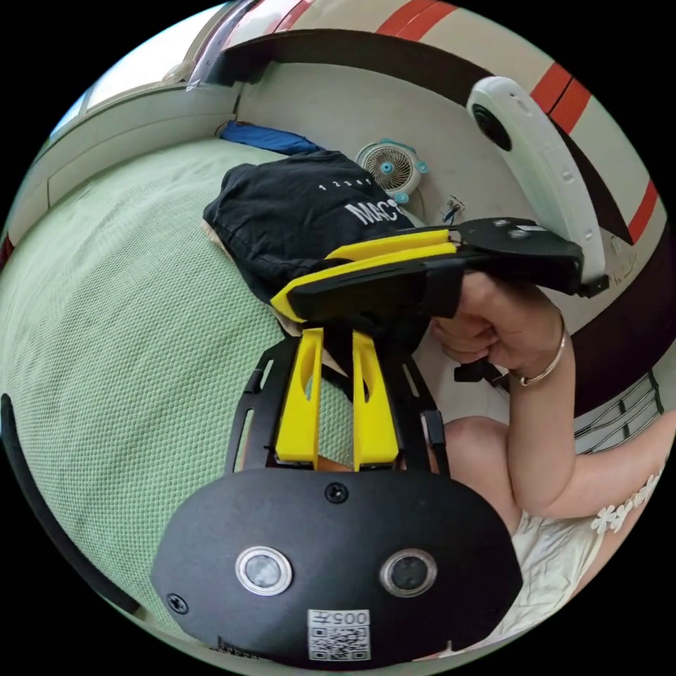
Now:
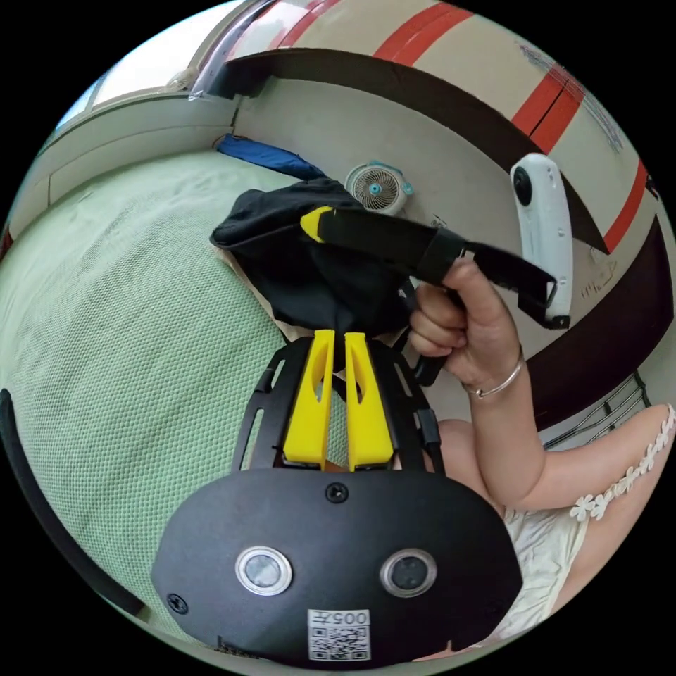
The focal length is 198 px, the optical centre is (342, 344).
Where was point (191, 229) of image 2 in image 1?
[185, 214]
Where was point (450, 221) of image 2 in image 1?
[468, 202]
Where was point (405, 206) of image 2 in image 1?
[419, 186]
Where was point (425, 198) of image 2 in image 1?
[441, 177]
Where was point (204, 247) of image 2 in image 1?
[197, 230]
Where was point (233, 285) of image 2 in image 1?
[225, 269]
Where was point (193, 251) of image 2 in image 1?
[185, 236]
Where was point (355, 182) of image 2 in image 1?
[366, 160]
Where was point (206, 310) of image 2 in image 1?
[194, 298]
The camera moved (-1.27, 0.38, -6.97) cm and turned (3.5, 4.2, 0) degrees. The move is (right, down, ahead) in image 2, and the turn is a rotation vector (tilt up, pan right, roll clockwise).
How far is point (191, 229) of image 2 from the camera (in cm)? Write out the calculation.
Same point in image 1: (185, 214)
Lens distortion: too large to triangulate
Estimated depth ≈ 42.7 cm
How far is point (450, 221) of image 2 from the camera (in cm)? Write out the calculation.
Same point in image 1: (468, 202)
Lens distortion: too large to triangulate
Estimated depth ≈ 102.6 cm
